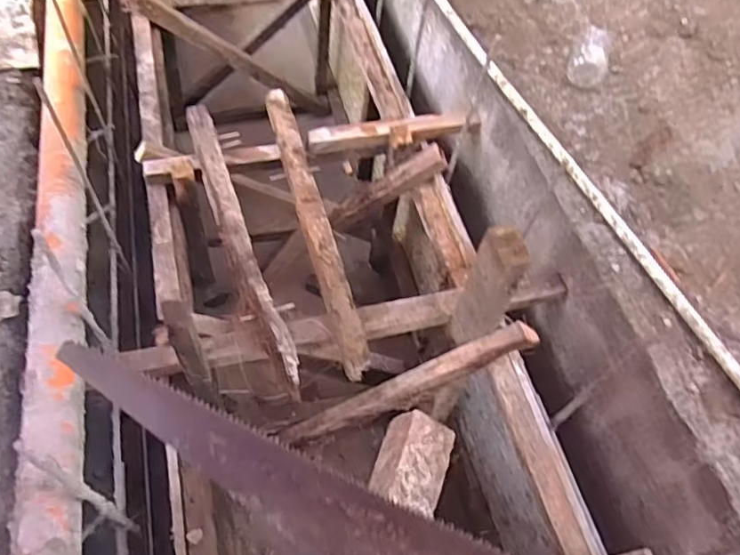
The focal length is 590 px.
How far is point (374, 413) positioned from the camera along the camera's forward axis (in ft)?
3.718

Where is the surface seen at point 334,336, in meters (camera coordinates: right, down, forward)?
(-0.063, 0.101, 1.005)

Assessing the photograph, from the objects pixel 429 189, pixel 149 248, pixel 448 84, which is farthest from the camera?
pixel 448 84

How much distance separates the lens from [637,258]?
1049 mm

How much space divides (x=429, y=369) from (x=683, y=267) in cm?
46.9

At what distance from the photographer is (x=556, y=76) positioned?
1292 mm

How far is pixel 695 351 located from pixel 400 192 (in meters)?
0.643

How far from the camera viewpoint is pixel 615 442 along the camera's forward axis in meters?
1.053

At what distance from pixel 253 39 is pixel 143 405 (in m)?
1.685

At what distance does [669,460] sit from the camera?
948mm

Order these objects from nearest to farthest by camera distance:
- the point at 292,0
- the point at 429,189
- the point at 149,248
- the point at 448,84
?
1. the point at 149,248
2. the point at 429,189
3. the point at 448,84
4. the point at 292,0

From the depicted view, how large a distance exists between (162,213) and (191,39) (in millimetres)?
671

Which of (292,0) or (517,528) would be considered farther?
(292,0)

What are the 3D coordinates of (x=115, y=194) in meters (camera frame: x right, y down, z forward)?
(-0.622, -0.203, 1.382)

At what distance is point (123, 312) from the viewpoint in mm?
1194

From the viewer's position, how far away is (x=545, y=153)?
1163 mm

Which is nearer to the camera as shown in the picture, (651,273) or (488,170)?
(651,273)

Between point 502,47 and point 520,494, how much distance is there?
3.057 ft

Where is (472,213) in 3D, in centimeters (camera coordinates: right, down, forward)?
(24.1, -15.2, 142.6)

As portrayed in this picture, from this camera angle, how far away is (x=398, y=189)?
1.314 m

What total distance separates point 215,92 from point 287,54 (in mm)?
403

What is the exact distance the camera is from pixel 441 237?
4.042 ft

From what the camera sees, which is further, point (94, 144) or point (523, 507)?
point (94, 144)
